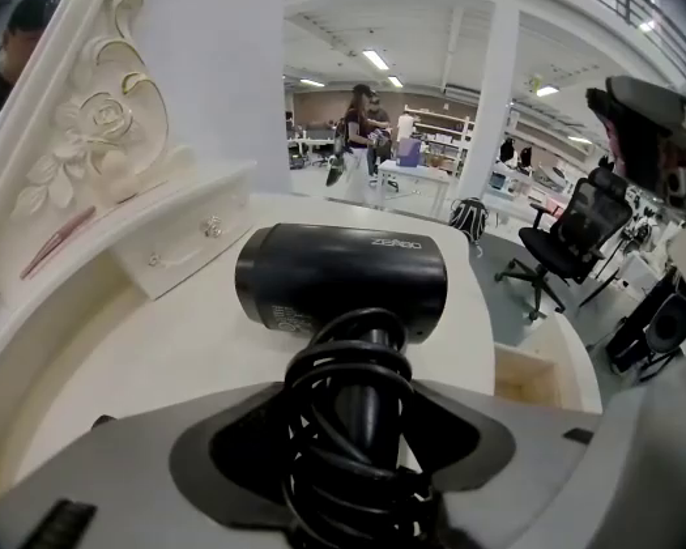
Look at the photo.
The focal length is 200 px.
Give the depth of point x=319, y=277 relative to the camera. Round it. 11cm
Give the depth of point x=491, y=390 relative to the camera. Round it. 11cm
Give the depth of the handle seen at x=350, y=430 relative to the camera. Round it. 8cm
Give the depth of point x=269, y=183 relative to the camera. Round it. 47cm
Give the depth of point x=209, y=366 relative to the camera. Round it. 12cm
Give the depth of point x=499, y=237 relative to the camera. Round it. 187cm
